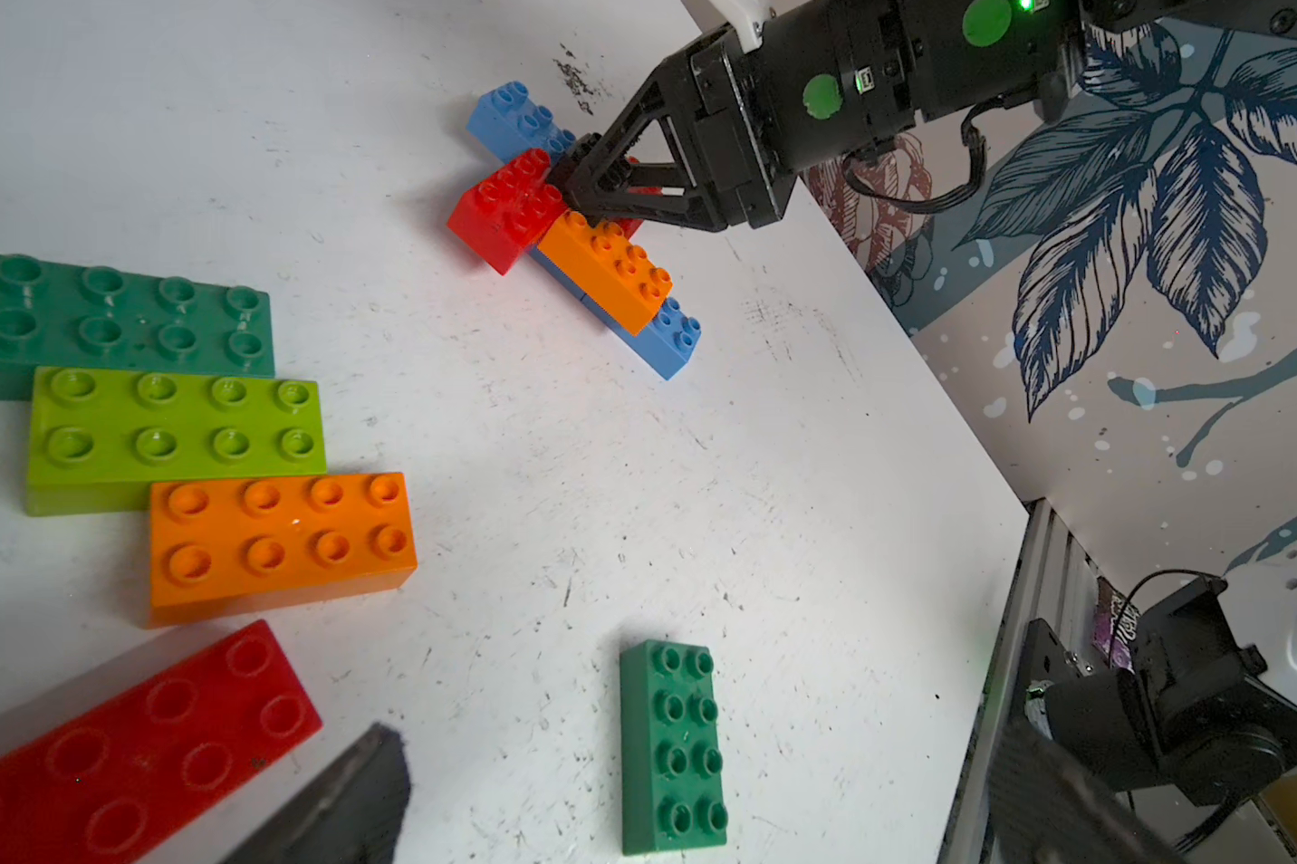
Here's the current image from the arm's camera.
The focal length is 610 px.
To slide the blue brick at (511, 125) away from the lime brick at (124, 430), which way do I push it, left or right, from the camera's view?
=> right
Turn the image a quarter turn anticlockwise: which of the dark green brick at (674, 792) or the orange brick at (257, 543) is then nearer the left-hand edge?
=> the orange brick
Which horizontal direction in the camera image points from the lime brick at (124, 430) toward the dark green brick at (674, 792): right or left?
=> right
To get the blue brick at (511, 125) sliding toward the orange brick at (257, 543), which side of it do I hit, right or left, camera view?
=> right
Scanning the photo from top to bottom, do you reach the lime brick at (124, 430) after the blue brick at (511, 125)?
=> yes
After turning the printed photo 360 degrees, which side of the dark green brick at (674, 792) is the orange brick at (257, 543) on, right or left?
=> left
